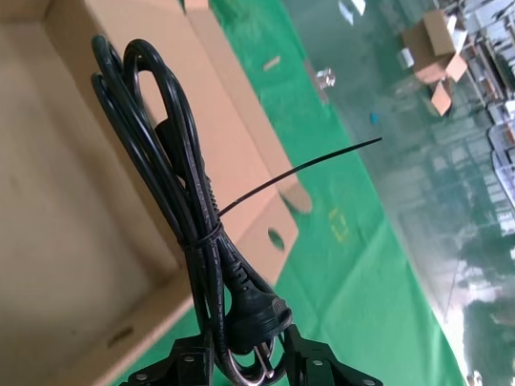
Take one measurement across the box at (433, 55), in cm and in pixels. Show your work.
True size ≈ 63.0 cm
Edge pixels: (418, 22), (444, 77)
Size in pixels = sqrt((444 - 418)^2 + (77 - 22)^2) = 61 px
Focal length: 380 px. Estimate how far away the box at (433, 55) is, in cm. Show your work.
Distance = focal length * true size / size in pixels = 380 * 63.0 / 61 = 392.5 cm
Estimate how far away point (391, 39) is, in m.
3.836
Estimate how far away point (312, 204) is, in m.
0.483
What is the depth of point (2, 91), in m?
0.256
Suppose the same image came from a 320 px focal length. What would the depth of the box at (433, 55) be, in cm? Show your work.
Distance = focal length * true size / size in pixels = 320 * 63.0 / 61 = 330.5 cm
